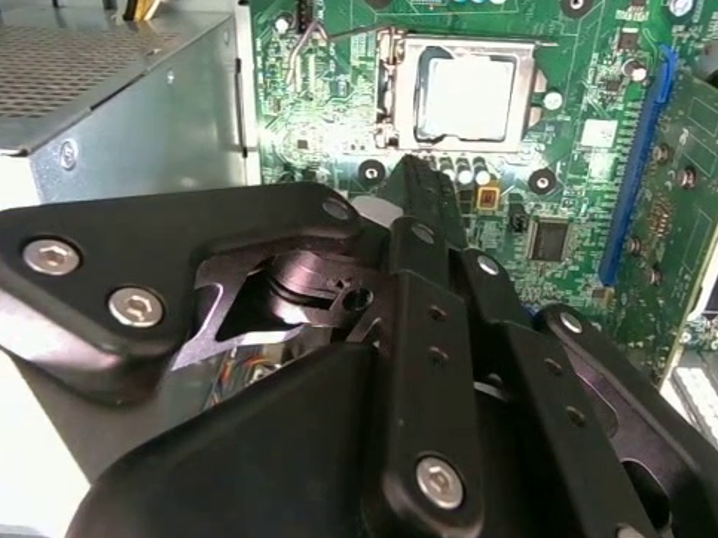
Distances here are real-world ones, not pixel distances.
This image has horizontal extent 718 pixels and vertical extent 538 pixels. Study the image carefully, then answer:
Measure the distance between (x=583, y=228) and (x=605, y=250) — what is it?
0.01m

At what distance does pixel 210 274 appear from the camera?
9.3cm

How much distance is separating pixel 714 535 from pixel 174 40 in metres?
0.19

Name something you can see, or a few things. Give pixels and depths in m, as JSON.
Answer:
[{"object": "motherboard", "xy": [335, 12], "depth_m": 0.223}]

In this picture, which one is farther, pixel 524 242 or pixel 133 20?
pixel 524 242

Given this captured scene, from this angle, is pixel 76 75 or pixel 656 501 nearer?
pixel 656 501

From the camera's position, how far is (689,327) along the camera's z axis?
0.29 m

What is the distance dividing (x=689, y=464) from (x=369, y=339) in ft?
0.18

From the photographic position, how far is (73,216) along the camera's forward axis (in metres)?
0.08

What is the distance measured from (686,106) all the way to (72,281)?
0.21 m

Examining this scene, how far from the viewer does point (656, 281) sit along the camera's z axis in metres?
0.22

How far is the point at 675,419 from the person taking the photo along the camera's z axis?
0.334 feet

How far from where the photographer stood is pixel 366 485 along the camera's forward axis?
67 millimetres

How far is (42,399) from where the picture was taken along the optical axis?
69 millimetres

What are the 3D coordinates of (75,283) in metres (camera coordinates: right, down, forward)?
(-0.034, 0.002, 0.072)

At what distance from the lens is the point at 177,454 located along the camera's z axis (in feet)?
0.21

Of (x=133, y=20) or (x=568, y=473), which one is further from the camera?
(x=133, y=20)

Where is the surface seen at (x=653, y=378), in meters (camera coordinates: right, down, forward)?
(0.112, 0.041, 0.222)
